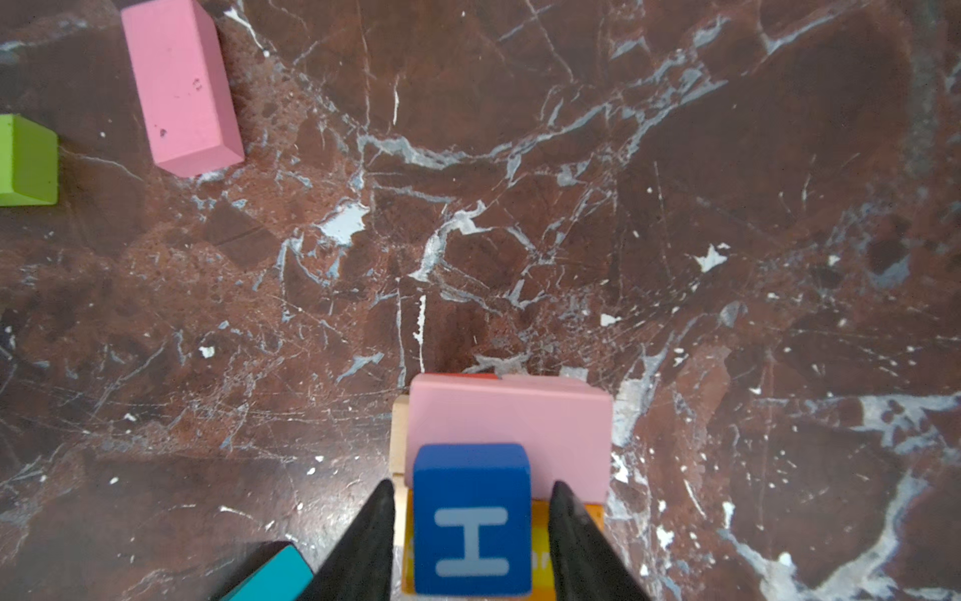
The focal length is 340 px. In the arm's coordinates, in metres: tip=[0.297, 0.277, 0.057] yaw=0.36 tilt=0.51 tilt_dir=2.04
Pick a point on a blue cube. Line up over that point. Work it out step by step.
Blue cube: pixel (472, 481)
Spot straight below the gripper: (465, 495)
Error right in the picture ≈ 0.002 m
Error up in the picture ≈ 0.008 m
Picture right, in the arm's axes = (cos(yaw), sin(yaw)) = (cos(0.36), sin(0.36)) = (0.936, 0.352)
Picture up, in the arm's axes = (-sin(yaw), cos(yaw)) = (-0.352, 0.936)
Move = error right × picture right + error up × picture up = 0.002 × (0.936, 0.352) + 0.008 × (-0.352, 0.936) = (-0.001, 0.008) m
Target = tip + move = (0.297, 0.277) + (-0.001, 0.008) = (0.296, 0.285) m
Length of the move = √((-0.001)² + 0.008²) = 0.008 m
Already lined up (within 0.02 m)? 0.008 < 0.02, so yes
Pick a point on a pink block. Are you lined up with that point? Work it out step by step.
Pink block: pixel (168, 28)
Spot straight below the gripper: (465, 495)
Error right in the picture ≈ -0.120 m
Error up in the picture ≈ 0.154 m
Picture right, in the arm's axes = (cos(yaw), sin(yaw)) = (cos(0.36), sin(0.36)) = (0.936, 0.352)
Picture up, in the arm's axes = (-sin(yaw), cos(yaw)) = (-0.352, 0.936)
Move = error right × picture right + error up × picture up = -0.120 × (0.936, 0.352) + 0.154 × (-0.352, 0.936) = (-0.167, 0.102) m
Target = tip + move = (0.297, 0.277) + (-0.167, 0.102) = (0.130, 0.379) m
Length of the move = √((-0.167)² + 0.102²) = 0.196 m
Lined up (within 0.02 m)? 0.196 ≥ 0.02, so no
